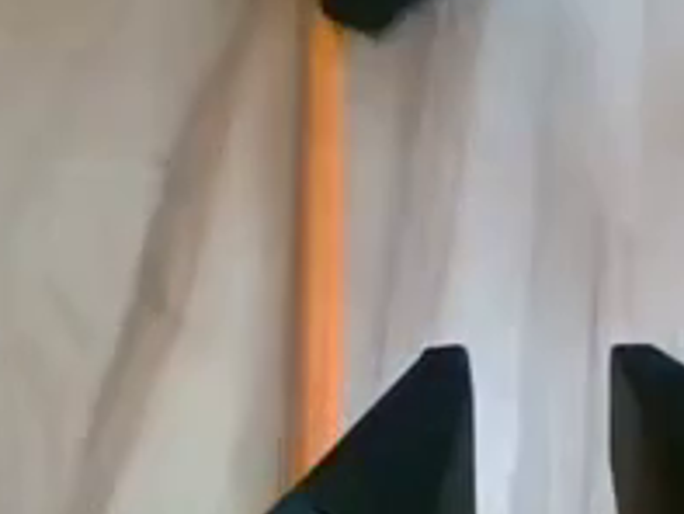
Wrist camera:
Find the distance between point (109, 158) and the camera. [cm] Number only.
18.0
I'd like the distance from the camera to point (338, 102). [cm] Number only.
22.0
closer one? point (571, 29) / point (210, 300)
point (210, 300)
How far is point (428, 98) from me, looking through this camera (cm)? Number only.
24.4
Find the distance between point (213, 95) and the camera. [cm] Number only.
20.0
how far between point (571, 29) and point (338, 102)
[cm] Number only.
10.8
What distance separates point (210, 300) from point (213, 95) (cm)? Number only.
3.8
